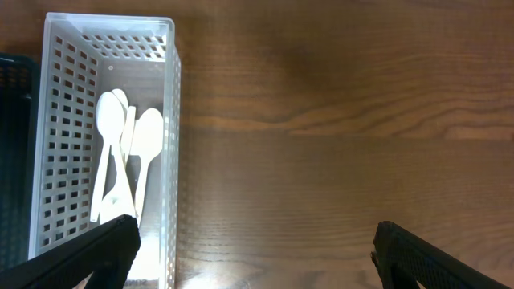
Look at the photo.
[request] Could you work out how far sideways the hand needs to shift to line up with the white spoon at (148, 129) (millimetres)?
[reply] 136 mm to the left
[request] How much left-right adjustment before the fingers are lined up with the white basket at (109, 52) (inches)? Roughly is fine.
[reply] 7 in to the left
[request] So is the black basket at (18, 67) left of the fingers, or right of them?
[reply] Left
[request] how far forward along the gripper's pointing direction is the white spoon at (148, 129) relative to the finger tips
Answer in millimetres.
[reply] 236 mm
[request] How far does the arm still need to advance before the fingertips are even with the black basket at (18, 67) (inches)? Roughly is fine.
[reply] 8 in
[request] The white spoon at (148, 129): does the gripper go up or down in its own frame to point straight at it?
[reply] Down
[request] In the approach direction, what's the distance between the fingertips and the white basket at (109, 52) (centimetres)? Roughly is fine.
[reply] 26 cm
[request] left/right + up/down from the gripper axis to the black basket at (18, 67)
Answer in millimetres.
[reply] 255 mm to the left, 30 mm up
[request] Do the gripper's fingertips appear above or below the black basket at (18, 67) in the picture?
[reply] Below
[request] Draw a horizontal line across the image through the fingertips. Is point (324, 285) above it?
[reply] No
